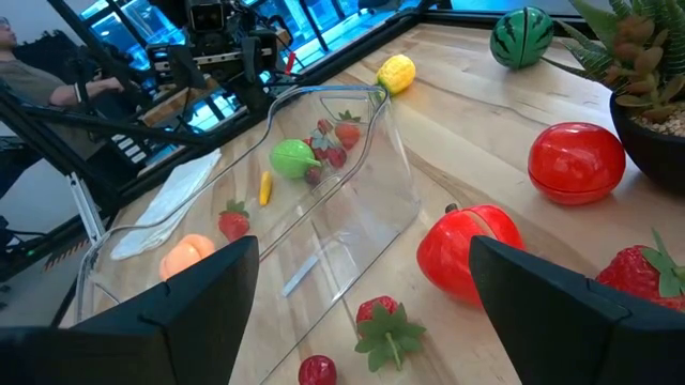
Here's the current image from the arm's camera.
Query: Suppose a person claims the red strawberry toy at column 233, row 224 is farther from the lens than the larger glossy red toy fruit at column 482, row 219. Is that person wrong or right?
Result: right
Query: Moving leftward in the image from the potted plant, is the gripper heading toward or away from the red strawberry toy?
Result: toward
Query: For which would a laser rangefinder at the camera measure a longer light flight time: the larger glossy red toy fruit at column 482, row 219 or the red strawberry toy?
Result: the red strawberry toy
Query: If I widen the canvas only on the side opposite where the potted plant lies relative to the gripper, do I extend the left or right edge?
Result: left
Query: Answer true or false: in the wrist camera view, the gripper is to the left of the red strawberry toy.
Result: false
